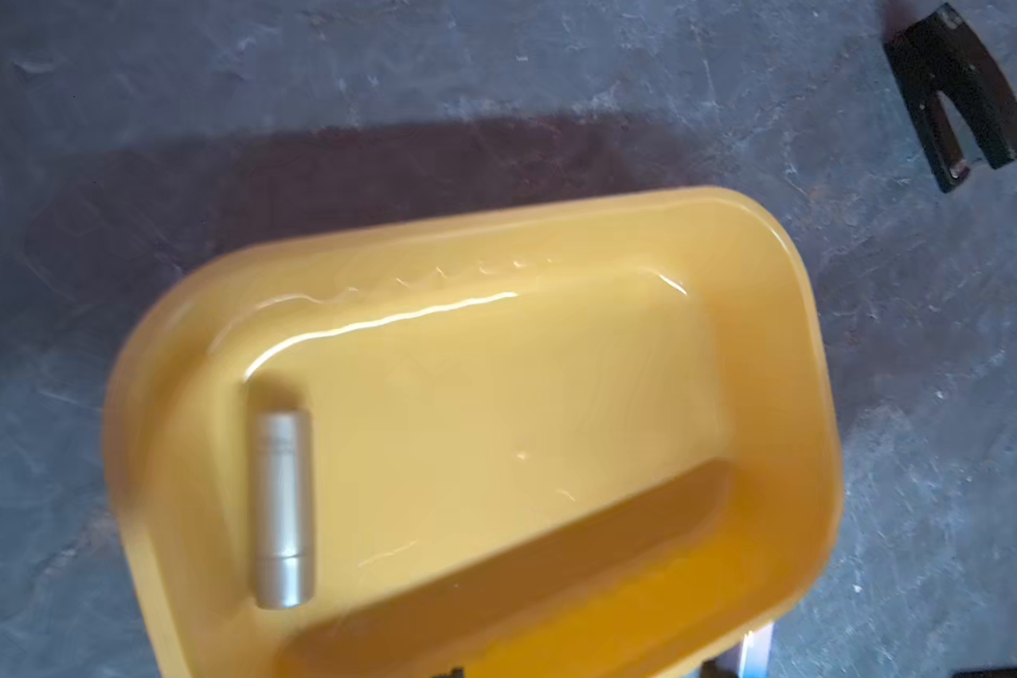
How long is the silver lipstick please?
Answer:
65mm
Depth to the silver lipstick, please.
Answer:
186mm
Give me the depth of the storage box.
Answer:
260mm
